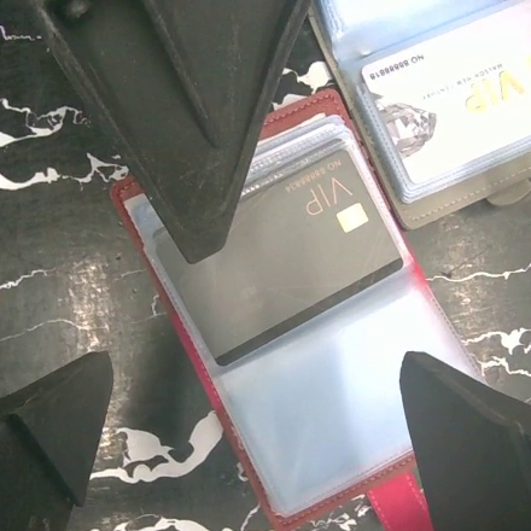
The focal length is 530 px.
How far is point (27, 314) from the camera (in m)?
0.21
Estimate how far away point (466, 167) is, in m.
0.22
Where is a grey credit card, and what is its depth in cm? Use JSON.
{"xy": [308, 252], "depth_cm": 20.9}
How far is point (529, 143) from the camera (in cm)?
22.1
